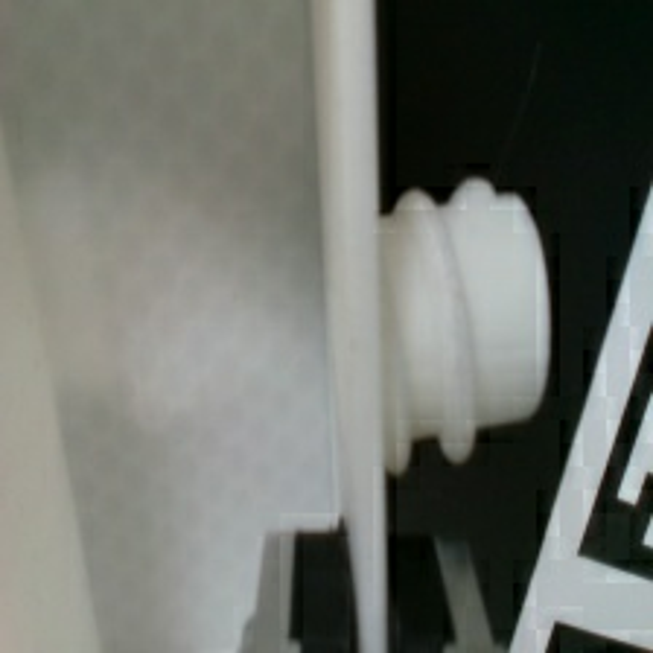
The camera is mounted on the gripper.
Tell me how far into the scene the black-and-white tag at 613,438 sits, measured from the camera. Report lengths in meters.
0.121 meters, roughly.

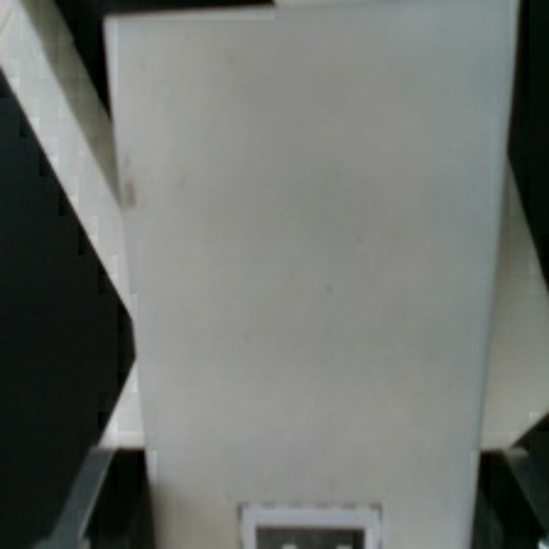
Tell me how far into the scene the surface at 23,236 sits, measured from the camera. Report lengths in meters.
0.237 meters, roughly.

